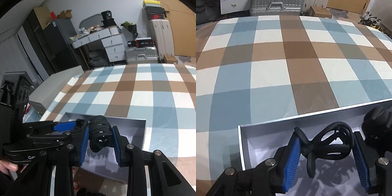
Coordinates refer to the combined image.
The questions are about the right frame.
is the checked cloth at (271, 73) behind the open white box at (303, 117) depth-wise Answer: Yes
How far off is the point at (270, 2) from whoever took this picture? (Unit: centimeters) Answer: 100.7cm
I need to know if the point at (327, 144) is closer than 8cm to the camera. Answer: No
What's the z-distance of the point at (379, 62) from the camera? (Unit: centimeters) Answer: 29.4cm
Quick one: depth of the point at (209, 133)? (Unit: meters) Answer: 0.161m
